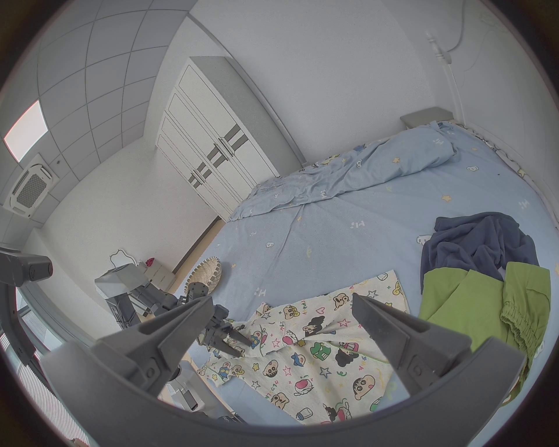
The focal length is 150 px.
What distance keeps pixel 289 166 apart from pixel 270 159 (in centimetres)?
28.4

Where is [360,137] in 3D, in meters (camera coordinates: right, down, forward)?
(0.821, -0.874, 1.285)

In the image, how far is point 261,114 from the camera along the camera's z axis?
4.530 ft

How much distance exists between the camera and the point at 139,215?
2.35 metres

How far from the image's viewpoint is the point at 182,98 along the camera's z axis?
108.8 centimetres

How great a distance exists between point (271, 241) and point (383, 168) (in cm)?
61.8

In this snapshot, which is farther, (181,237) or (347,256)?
(181,237)

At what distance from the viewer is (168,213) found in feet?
9.21

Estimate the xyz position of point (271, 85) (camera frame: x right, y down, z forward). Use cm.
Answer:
(-7.7, -143.1, 122.1)

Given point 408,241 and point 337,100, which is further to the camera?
point 337,100

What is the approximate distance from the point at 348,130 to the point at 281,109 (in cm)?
74.0

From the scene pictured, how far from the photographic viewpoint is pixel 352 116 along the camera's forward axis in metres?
1.17

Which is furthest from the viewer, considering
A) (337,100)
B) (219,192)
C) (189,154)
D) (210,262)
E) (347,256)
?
(219,192)

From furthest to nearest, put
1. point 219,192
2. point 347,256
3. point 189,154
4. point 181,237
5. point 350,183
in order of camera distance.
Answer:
point 181,237
point 219,192
point 189,154
point 350,183
point 347,256

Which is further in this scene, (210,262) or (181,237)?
(181,237)

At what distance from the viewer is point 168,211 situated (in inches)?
110.26

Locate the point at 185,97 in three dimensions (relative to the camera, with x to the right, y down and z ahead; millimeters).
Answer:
(-950, -1271, 1079)

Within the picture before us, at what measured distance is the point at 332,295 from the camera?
0.36m

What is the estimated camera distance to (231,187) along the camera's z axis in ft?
6.20

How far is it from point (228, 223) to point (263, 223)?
0.59 metres

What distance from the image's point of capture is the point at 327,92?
3.599 feet

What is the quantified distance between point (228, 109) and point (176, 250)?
298.4cm

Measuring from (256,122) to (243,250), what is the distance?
1.24m
